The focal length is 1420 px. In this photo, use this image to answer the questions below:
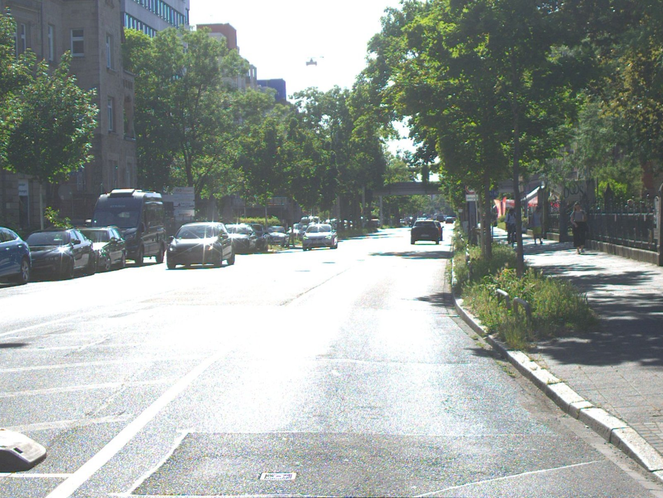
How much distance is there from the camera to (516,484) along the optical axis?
8454 mm

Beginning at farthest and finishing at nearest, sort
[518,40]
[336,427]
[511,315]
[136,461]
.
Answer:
1. [518,40]
2. [511,315]
3. [336,427]
4. [136,461]

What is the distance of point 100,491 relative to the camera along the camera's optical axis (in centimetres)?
813

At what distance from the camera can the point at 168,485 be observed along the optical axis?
8461mm

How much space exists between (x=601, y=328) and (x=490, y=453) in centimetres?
810

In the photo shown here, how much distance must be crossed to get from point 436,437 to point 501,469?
4.85 ft

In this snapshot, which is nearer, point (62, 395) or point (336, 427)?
point (336, 427)

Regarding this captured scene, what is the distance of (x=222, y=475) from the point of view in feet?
28.9

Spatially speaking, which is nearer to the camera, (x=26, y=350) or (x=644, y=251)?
(x=26, y=350)

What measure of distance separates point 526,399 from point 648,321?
589cm

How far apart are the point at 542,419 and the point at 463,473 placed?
2.79 m

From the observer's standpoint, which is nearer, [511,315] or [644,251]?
[511,315]

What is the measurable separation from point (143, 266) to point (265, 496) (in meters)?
40.3

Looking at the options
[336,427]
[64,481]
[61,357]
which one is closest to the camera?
[64,481]

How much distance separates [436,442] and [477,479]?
1.55 m

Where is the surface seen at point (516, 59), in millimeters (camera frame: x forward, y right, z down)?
(23293, 3045, -3080)

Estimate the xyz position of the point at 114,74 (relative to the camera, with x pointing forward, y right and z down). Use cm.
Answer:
(7778, -1184, -947)

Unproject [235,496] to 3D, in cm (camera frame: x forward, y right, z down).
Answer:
(817, -55, 141)

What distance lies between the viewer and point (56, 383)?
13.1 m

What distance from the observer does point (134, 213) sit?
5565 centimetres

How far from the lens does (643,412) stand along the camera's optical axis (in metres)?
10.7

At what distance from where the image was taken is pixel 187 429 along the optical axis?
1052 cm

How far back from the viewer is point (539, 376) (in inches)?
562
